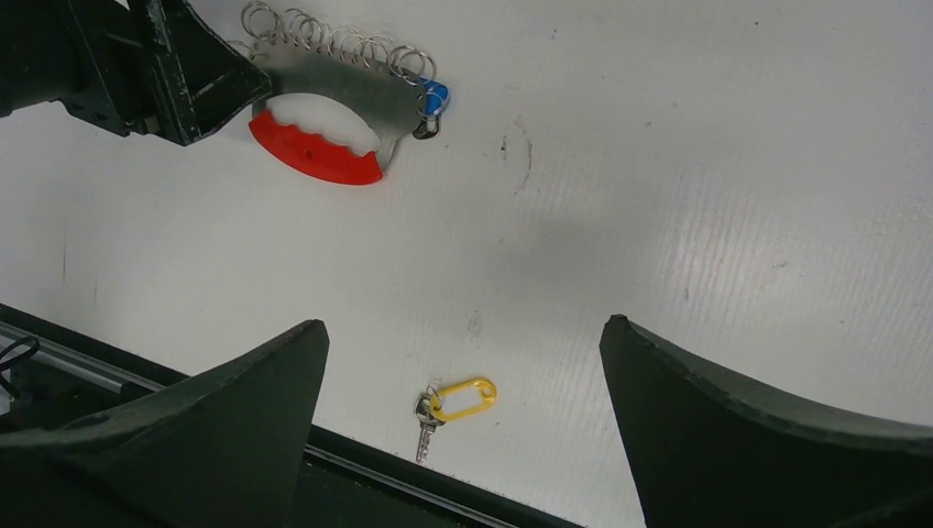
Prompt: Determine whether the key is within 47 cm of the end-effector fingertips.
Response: yes

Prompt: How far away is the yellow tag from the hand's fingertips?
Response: 18.3 cm

